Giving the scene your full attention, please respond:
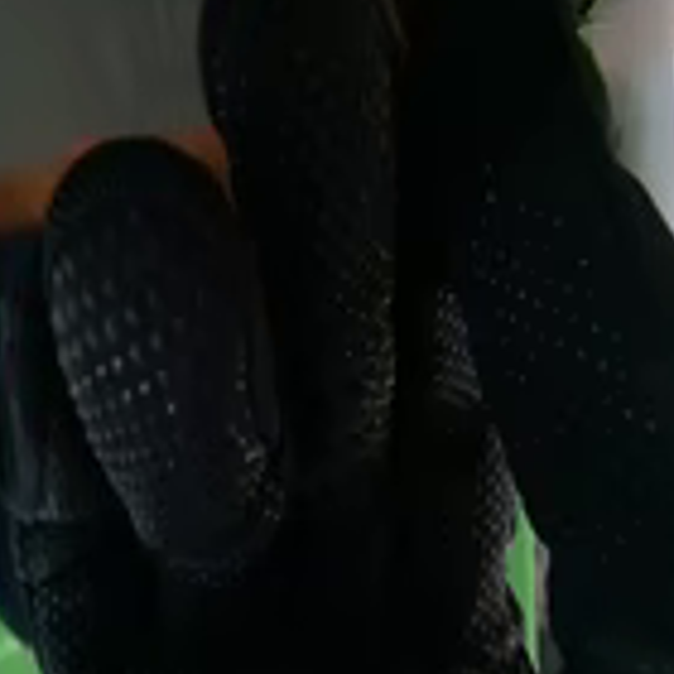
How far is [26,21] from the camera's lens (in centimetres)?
15.7

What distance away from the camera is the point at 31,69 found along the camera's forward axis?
183 mm

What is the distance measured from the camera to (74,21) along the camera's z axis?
0.17m

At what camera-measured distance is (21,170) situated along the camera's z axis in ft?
0.91

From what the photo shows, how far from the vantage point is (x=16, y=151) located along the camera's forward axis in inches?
9.82

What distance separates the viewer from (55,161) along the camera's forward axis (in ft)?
0.92

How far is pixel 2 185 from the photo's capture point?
289 mm

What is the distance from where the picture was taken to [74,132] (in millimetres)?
253

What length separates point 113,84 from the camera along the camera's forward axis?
0.22 m
